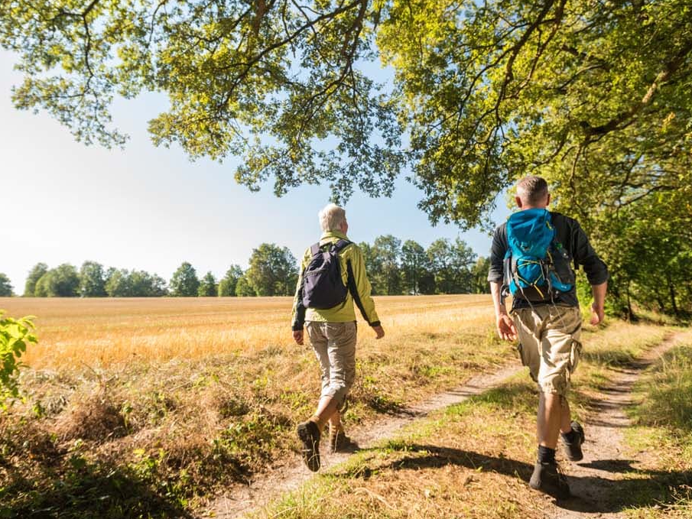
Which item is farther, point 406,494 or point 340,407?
point 340,407

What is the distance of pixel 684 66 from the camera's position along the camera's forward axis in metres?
5.64

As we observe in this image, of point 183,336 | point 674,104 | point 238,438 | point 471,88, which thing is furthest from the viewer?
point 183,336

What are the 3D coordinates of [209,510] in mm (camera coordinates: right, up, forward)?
(-1200, -2103, 3126)

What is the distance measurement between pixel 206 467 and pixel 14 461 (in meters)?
1.65

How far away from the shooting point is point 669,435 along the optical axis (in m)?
4.40

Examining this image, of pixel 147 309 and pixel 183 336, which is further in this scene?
pixel 147 309

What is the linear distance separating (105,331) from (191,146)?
1547cm

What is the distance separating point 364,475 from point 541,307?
2.16 m

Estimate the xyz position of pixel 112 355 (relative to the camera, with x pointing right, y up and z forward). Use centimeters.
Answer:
(-585, -233, 844)

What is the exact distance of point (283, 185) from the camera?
8204 mm

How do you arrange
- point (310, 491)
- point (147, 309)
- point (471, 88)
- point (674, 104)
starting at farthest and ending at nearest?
1. point (147, 309)
2. point (471, 88)
3. point (674, 104)
4. point (310, 491)

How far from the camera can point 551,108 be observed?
32.0 feet

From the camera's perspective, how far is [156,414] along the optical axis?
423 cm

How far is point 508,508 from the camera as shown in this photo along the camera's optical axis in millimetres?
2984

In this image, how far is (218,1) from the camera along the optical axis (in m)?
6.61

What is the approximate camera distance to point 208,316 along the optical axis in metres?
29.4

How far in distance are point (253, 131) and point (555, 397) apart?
25.8ft

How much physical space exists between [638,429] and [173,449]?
515 cm

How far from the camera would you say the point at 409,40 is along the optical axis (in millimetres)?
7751

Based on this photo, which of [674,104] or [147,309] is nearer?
[674,104]

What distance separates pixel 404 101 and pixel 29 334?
8.59 m

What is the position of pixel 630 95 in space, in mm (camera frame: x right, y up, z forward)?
(5707, 3445, 7878)
